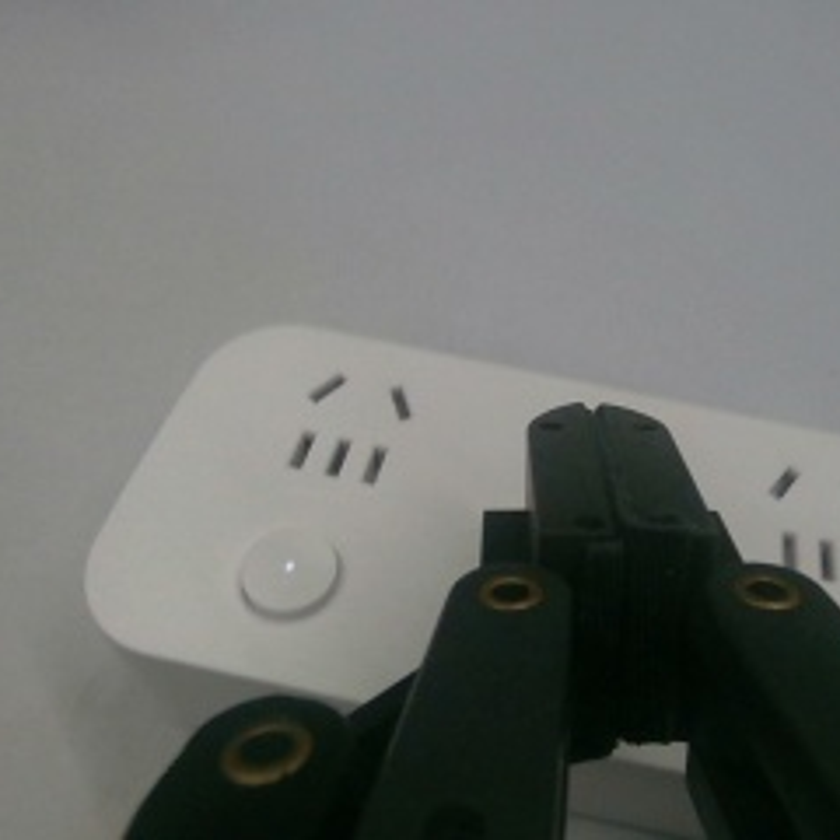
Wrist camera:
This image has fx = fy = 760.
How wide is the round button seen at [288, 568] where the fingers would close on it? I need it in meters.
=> 0.014 m
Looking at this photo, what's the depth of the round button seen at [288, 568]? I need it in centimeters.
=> 11.6 cm
